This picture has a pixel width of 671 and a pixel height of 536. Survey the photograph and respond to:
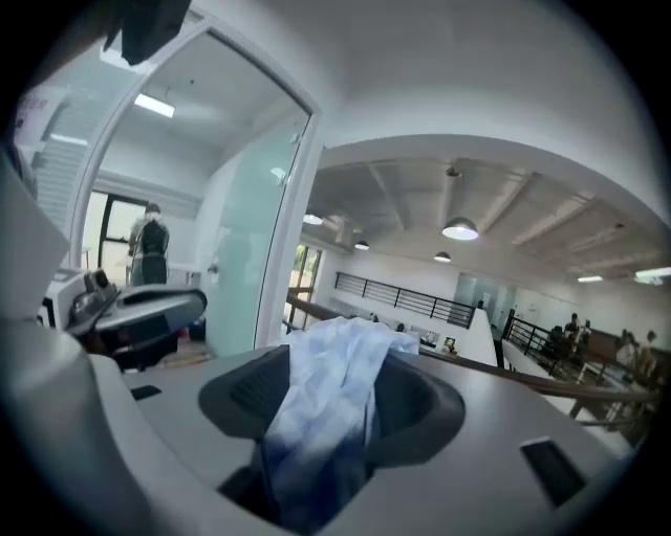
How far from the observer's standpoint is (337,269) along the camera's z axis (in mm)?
6326

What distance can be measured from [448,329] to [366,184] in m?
5.031

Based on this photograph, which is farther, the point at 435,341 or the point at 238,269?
the point at 435,341

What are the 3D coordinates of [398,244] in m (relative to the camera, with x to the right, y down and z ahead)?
(2.169, -0.869, 5.230)

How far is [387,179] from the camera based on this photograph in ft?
9.916

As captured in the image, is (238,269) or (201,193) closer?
(238,269)

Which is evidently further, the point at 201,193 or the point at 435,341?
the point at 435,341

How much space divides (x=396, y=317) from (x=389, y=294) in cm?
86.0

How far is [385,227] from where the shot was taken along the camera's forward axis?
5.485 m

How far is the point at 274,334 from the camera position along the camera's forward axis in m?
0.958

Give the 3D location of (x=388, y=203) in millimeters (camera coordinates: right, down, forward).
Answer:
(1423, -1798, 4017)

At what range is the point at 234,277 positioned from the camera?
1.030m

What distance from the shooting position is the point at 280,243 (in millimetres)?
875

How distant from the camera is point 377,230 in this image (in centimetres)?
563.3

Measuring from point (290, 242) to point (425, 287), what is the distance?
5.127 m

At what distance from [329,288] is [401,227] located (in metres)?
3.516

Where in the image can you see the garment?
(325, 409)

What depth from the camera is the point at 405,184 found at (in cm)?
303.2
